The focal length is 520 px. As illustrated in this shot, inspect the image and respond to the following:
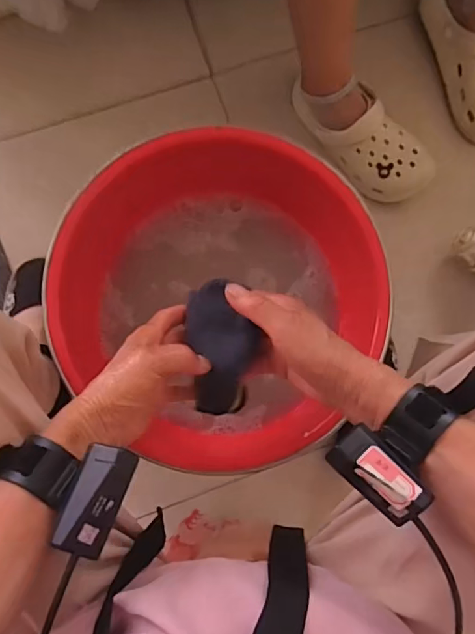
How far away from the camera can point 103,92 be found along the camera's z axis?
0.843 metres

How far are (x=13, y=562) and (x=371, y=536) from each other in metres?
0.265

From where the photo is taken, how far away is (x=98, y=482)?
313 mm

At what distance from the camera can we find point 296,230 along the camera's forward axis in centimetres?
64.3

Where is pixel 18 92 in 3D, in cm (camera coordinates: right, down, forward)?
(-32.0, -32.1, 82.8)

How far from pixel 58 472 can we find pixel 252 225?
0.389 metres

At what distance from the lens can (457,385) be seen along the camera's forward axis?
0.350 m

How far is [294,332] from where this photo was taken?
0.376 meters

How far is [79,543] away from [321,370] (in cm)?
20.0

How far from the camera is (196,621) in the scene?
0.297 meters

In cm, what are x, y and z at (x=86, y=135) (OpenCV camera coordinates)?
(-22.9, -26.9, 84.7)

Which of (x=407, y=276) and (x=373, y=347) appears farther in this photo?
(x=407, y=276)

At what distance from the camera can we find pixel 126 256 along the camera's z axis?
0.621 meters

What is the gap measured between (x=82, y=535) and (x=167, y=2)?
828 mm

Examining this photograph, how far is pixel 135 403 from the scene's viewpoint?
38.0 cm

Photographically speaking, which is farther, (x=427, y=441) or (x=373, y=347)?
(x=373, y=347)

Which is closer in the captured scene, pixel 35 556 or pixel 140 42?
pixel 35 556

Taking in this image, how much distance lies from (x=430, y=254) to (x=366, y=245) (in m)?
0.335

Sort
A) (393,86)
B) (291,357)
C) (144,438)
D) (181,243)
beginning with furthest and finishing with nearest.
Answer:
(393,86) → (181,243) → (144,438) → (291,357)

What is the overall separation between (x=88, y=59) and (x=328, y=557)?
771mm

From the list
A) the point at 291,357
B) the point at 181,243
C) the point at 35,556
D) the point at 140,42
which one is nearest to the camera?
the point at 35,556

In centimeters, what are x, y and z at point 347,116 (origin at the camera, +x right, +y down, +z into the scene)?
(15.9, -28.2, 79.5)

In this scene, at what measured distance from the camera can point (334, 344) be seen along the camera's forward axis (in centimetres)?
37.4
